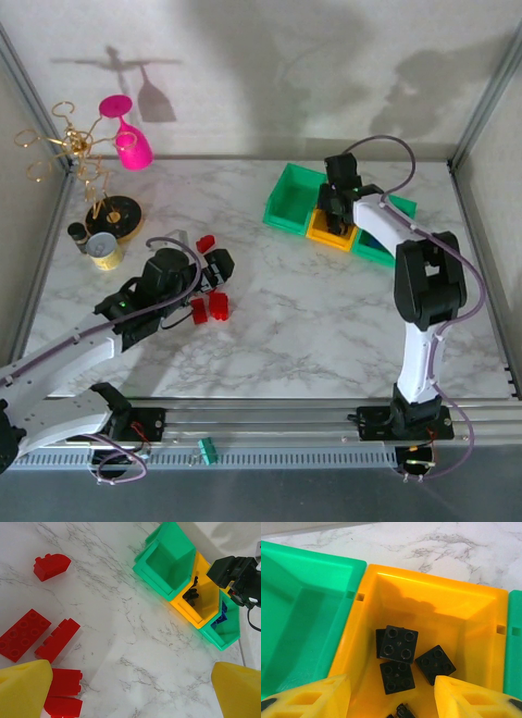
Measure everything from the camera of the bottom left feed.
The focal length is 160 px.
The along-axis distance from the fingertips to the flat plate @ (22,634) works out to 90 mm.
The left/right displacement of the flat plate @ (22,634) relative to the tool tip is 135 mm to the left.
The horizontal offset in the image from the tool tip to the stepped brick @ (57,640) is 98 mm to the left.
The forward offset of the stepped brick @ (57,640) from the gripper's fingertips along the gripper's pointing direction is 98 mm.
